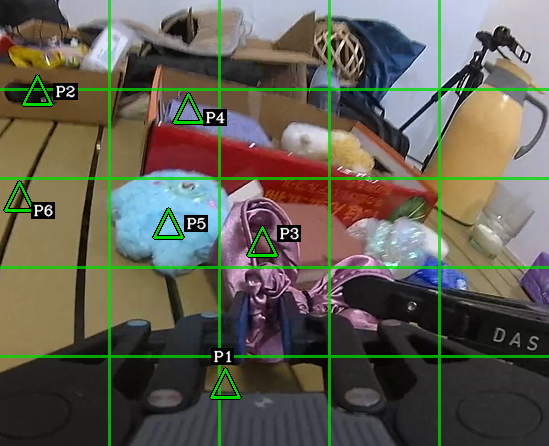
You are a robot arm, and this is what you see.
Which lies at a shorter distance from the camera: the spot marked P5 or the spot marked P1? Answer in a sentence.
The spot marked P1 is in front.

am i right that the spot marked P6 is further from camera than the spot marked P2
no

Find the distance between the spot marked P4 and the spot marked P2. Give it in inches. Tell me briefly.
Around 7.7 in, point to point.

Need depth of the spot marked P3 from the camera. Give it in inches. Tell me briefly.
Close to 7.0 in.

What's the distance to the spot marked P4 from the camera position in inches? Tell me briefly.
Estimated at 15.8 in.

